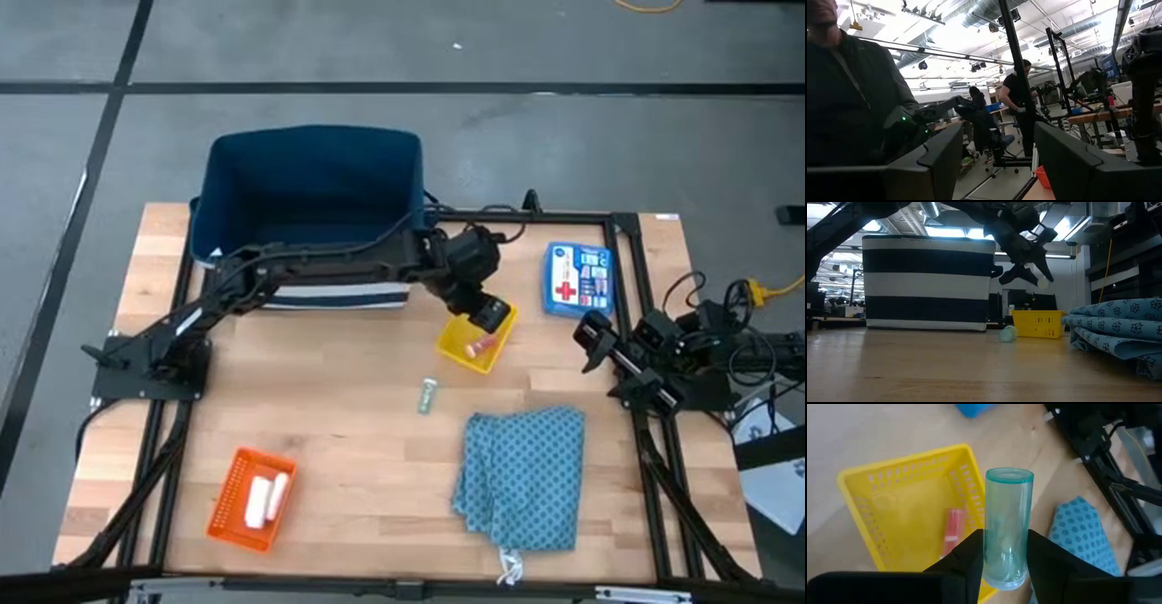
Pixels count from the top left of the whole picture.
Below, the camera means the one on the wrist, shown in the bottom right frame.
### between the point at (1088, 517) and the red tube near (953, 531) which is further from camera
The point at (1088, 517) is farther.

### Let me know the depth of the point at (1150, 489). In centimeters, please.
Looks like 37.4 centimeters.

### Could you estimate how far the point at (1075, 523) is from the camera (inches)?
Around 11.7 inches.

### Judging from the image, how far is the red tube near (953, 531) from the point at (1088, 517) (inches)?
Roughly 9.2 inches.

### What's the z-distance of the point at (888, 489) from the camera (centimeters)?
I'd say 19.9 centimeters.

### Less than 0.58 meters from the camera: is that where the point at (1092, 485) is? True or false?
true

